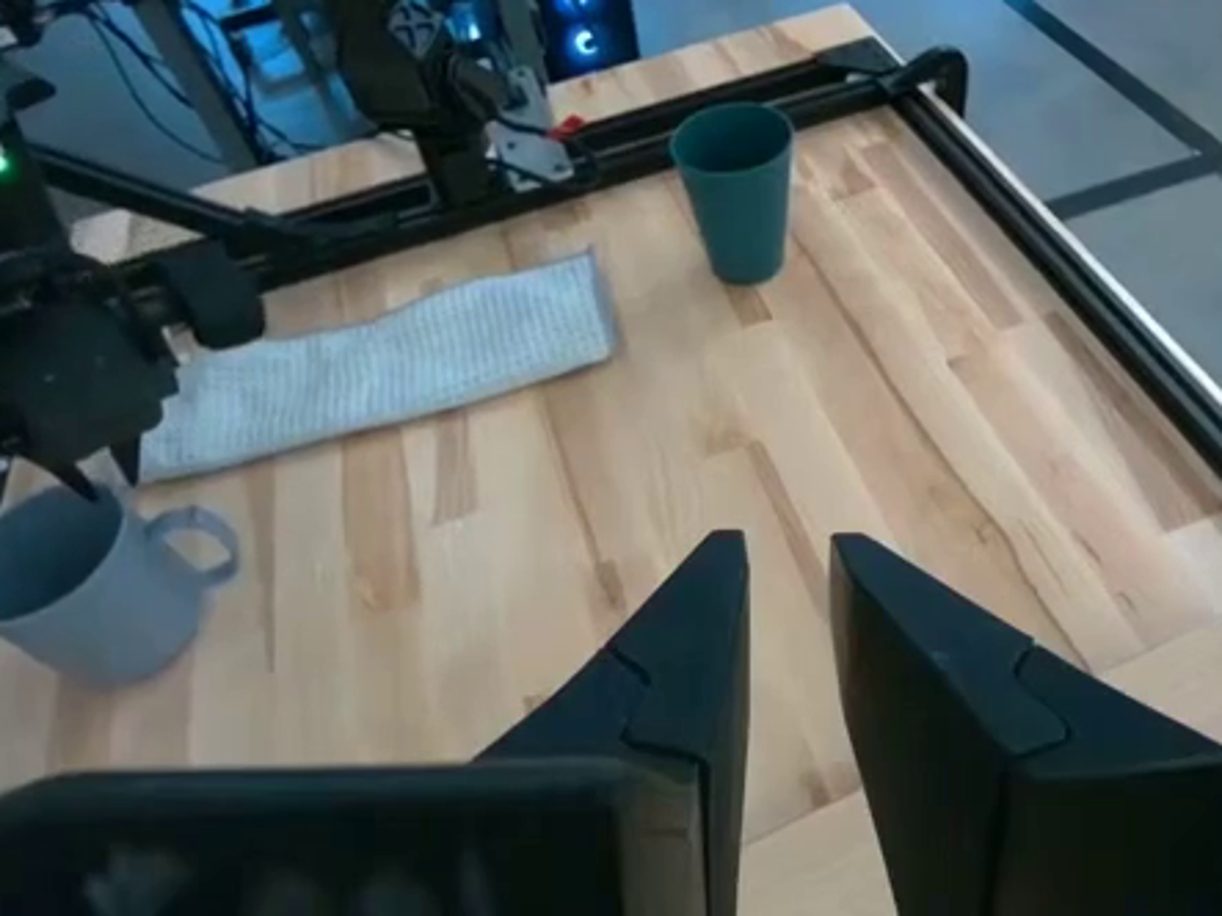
Stitching this image onto the left end of a panorama, would the handle at (191, 517) sit nearer the stitch line than the far edge? Return JSON.
Answer: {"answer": "no"}
If the dark green cup at (737, 139) tows the blue-grey mug at (75, 580) behind it, which way is the pair heading in the image, right or left? Return JSON.
Answer: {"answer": "right"}
If the screen darkens row by row starting at the top, which of the blue-grey mug at (75, 580) or the dark green cup at (737, 139) goes dark first? Return JSON.
Answer: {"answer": "the dark green cup"}
If a caption for this image read 'the dark green cup at (737, 139) is on the left, the handle at (191, 517) is on the right', would the caption contain an error? Return JSON.
Answer: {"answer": "yes"}
After spinning the image half a turn, is the blue-grey mug at (75, 580) on the right-hand side? Return JSON.
Answer: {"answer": "yes"}
